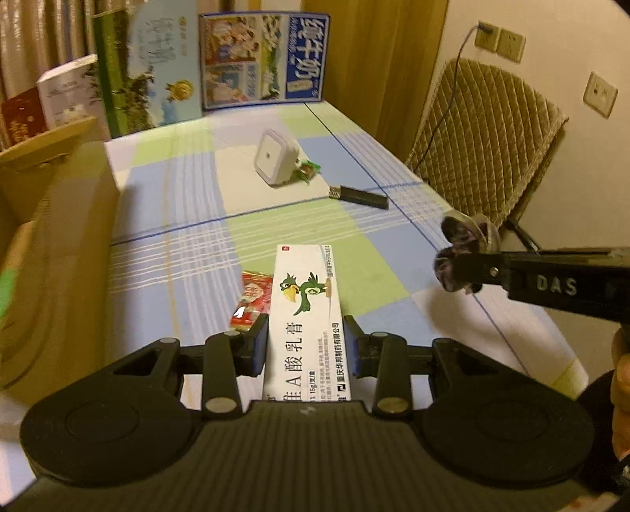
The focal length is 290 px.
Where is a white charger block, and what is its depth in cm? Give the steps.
Position in the image: (276, 155)
Endpoints: (267, 184), (284, 136)
Size in pixels = √((284 - 267)² + (184 - 136)²) = 51 px
Real size ≈ 7.0 cm
Distance = focal length · real size / size in pixels = 290 · 7.0 / 51 = 39.8 cm
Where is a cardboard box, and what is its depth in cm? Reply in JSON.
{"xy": [305, 363], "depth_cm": 12.6}
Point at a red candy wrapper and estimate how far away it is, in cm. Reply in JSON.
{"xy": [254, 301], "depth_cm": 25.4}
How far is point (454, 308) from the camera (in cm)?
28.1
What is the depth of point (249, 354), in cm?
10.1
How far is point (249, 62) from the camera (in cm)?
53.4
